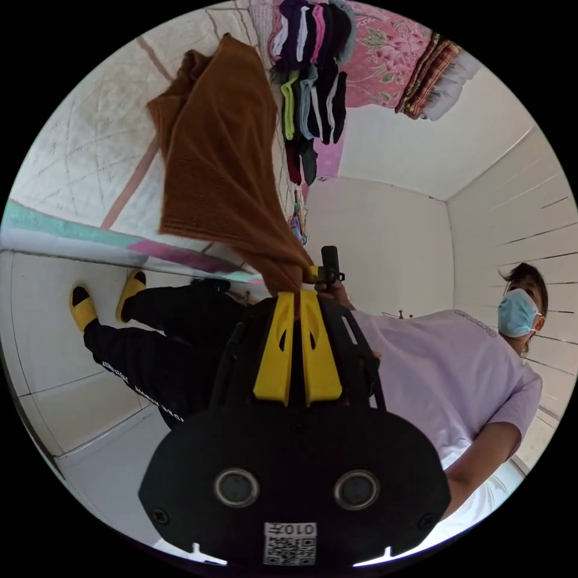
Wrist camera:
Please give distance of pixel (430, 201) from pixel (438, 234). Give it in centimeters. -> around 68 centimetres
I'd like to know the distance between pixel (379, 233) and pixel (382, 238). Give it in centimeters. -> around 10 centimetres
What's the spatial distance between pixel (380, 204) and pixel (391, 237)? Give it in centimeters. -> around 60 centimetres
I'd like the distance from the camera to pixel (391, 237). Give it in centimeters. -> around 219 centimetres
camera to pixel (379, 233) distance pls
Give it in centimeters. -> around 222 centimetres
